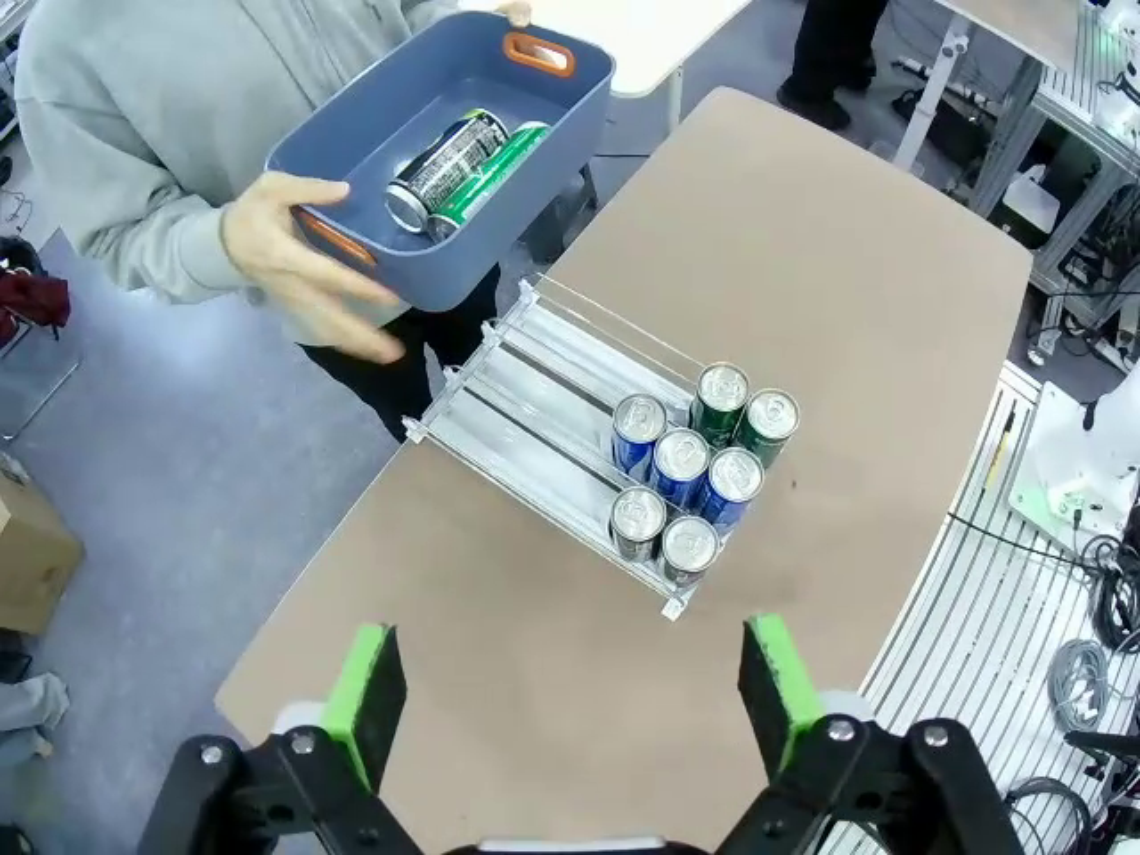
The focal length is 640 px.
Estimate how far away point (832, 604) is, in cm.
65.6
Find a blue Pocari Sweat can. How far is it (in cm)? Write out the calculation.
Position in the image: (638, 417)
Edges: (614, 427), (655, 442)
Size in pixels = √((655 − 614)² + (442 − 427)²) = 44 px
Physical size ≈ 4.1 cm
Distance = focal length × physical size ÷ size in pixels = 640 × 4.1 ÷ 44 = 59.6 cm
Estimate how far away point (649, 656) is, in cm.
65.1
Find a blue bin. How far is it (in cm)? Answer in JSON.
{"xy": [469, 63], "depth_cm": 57.0}
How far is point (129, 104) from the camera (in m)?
0.400
